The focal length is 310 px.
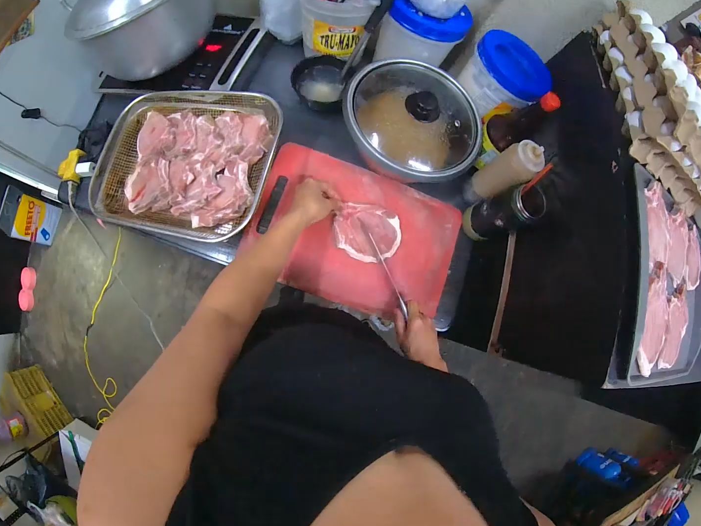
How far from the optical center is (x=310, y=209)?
0.45m

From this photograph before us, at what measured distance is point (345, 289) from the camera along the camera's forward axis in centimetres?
54.8

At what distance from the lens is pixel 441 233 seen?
58.8 cm

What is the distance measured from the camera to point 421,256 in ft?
1.89

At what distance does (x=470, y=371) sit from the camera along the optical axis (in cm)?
140.4

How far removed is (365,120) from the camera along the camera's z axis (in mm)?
585

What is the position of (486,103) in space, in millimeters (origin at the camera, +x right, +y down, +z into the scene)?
(269, -317, 497)

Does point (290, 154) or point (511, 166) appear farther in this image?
point (290, 154)

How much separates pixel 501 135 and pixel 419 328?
38.4 cm

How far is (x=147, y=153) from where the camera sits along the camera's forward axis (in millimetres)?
474

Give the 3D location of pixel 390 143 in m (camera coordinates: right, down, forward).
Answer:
(0.083, -0.246, 0.591)

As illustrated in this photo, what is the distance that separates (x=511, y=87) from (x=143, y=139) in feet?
2.35

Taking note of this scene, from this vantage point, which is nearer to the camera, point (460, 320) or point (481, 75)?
point (481, 75)

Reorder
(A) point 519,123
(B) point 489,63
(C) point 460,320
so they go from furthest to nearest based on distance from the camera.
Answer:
1. (C) point 460,320
2. (A) point 519,123
3. (B) point 489,63

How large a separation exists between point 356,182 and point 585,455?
2.53 metres

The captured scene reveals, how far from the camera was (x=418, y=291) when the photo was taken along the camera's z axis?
57.1 centimetres

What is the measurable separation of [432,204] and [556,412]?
5.548ft

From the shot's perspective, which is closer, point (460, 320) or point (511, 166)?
point (511, 166)

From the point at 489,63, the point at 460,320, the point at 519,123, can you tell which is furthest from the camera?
the point at 460,320

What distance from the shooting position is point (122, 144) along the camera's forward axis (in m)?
0.46

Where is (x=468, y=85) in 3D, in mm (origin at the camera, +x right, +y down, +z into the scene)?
(241, -365, 510)

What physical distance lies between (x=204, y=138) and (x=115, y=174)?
0.21 meters

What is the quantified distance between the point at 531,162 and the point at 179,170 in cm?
59.8
